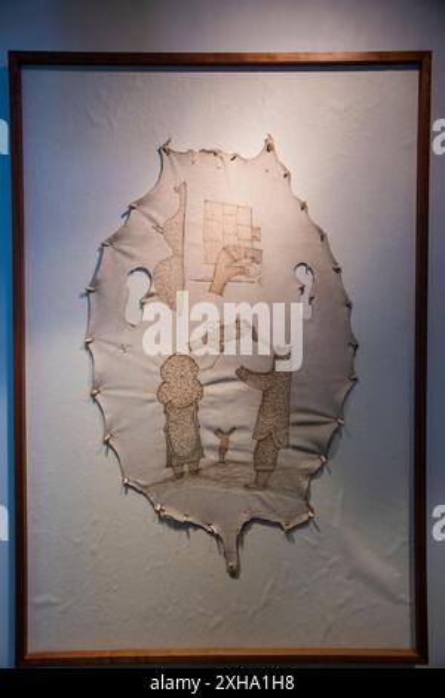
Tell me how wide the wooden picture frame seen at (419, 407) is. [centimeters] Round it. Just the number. 72
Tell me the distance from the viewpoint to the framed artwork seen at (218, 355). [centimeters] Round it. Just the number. 110
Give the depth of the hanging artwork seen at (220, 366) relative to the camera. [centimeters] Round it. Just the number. 110
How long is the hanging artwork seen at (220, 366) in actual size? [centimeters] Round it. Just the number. 76
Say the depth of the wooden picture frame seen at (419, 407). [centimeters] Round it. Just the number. 111
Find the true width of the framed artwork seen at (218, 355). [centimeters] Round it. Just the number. 73
